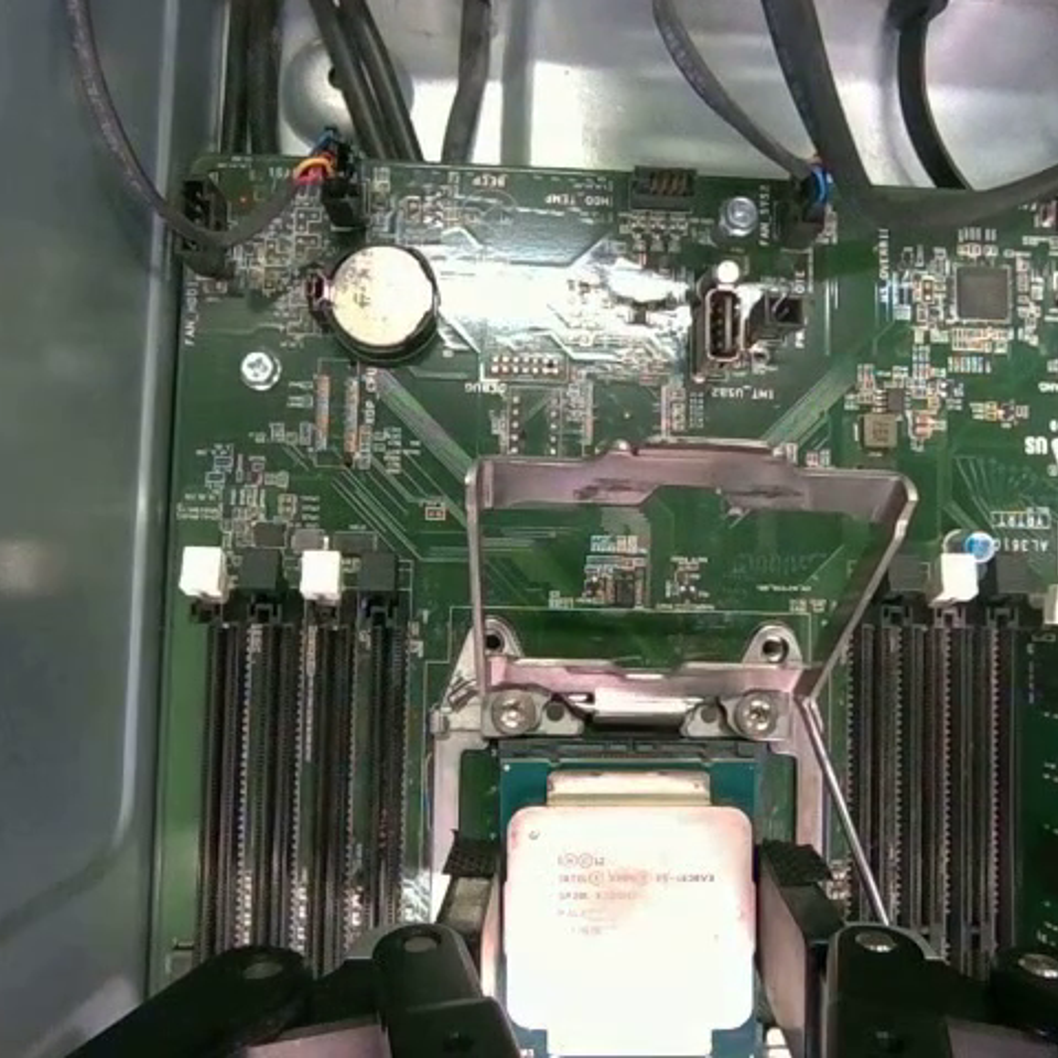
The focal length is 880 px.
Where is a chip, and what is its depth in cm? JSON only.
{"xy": [981, 285], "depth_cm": 18.1}
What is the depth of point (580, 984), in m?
0.151
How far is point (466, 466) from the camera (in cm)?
17.3
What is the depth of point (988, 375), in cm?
18.0
